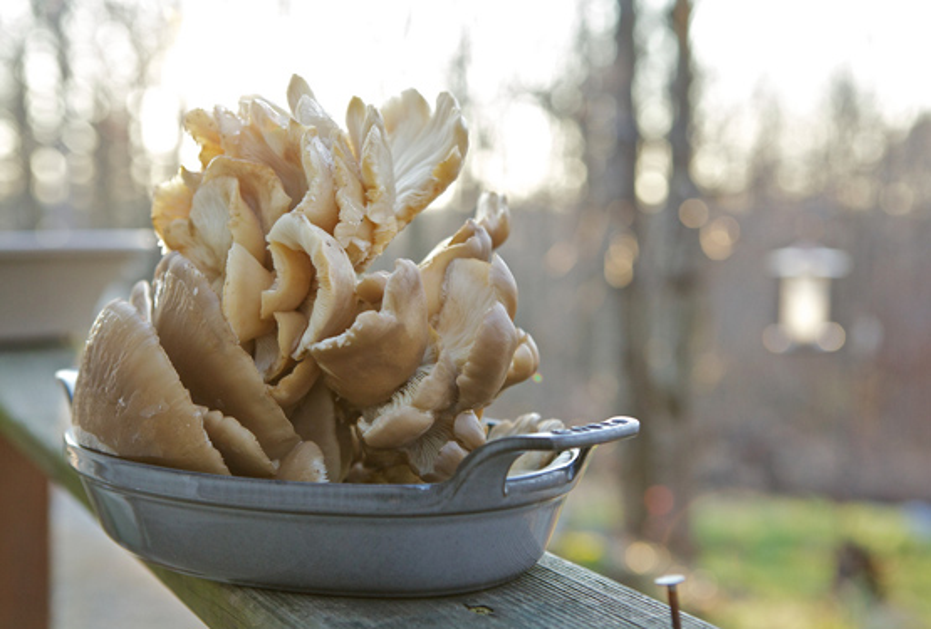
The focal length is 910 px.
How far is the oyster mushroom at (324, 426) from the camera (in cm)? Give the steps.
Edge pixels: (303, 399), (349, 466)
True size ~ 4.9 cm
Size in pixels = sqrt((349 - 303)**2 + (466 - 399)**2) = 81 px
Depth = focal length * true size / size in pixels = 910 * 4.9 / 81 = 55.0 cm
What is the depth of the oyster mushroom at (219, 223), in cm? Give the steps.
Edge pixels: (152, 210), (290, 210)
True size ~ 8.5 cm
Size in pixels = 290 - 152 = 138 px
Depth = focal length * true size / size in pixels = 910 * 8.5 / 138 = 56.1 cm
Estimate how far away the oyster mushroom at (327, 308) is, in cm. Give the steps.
Edge pixels: (303, 215), (288, 408)
True size ~ 11.1 cm
Size in pixels = sqrt((303 - 288)**2 + (408 - 215)**2) = 194 px
Depth = focal length * true size / size in pixels = 910 * 11.1 / 194 = 52.1 cm
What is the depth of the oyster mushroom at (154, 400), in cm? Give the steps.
Edge pixels: (115, 301), (210, 473)
True size ~ 10.8 cm
Size in pixels = sqrt((210 - 115)**2 + (473 - 301)**2) = 196 px
Depth = focal length * true size / size in pixels = 910 * 10.8 / 196 = 50.1 cm
